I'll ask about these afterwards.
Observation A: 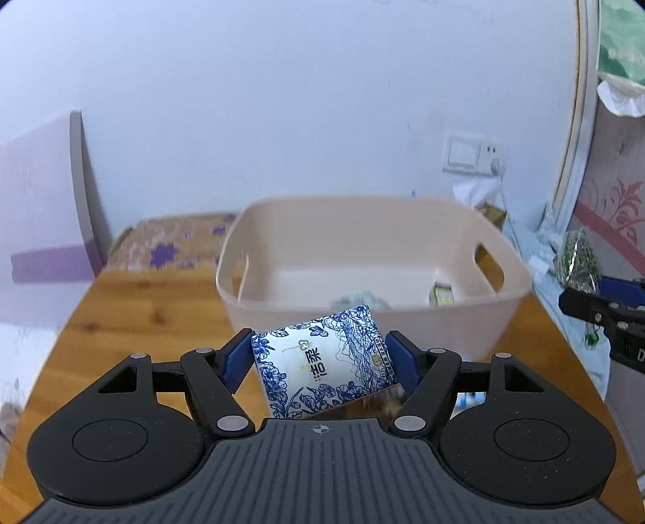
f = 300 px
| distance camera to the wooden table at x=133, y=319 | 35 cm |
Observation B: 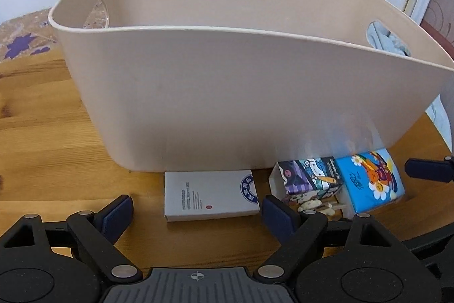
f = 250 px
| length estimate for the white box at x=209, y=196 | 6 cm |
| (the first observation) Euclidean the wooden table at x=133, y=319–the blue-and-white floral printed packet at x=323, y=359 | 34 cm |
